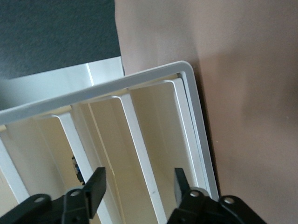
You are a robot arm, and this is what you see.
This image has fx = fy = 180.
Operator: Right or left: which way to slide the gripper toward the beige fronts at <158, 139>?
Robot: Looks like right.
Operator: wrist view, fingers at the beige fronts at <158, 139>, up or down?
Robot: Up, as the camera sees it.
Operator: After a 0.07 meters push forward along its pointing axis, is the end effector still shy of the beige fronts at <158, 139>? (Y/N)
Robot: Y
